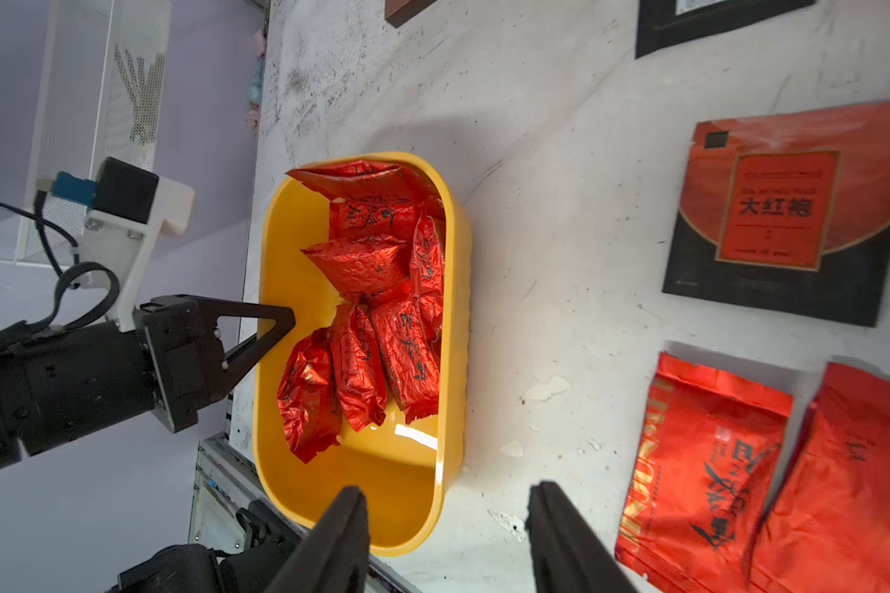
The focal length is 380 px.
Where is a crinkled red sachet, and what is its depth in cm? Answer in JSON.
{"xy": [308, 408], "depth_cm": 28.2}
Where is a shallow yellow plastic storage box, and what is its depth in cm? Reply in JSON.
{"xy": [401, 461], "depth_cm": 30.6}
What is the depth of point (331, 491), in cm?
29.9
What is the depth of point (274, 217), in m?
0.30
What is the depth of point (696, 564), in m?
0.18
